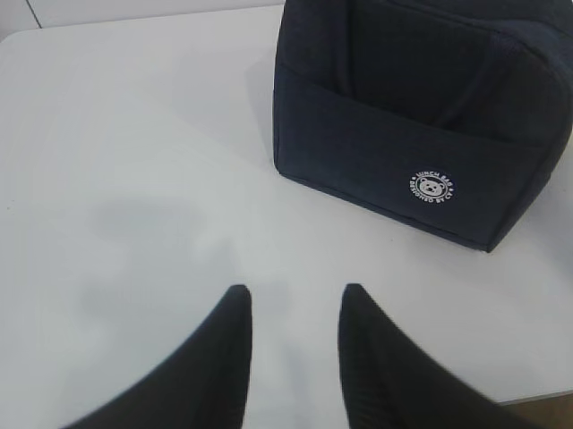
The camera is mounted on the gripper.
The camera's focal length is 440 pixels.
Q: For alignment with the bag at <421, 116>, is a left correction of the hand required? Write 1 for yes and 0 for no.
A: 0
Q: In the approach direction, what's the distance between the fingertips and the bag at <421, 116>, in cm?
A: 19.6 cm
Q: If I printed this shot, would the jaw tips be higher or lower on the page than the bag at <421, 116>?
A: lower
